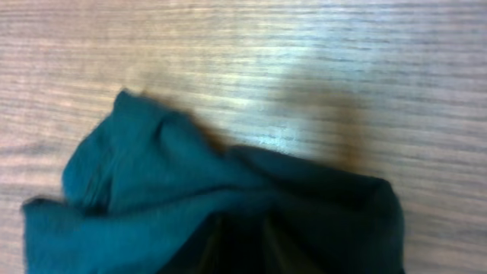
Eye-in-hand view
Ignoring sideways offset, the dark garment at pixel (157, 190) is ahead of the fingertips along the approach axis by 0.013 m.
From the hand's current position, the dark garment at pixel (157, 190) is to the left.
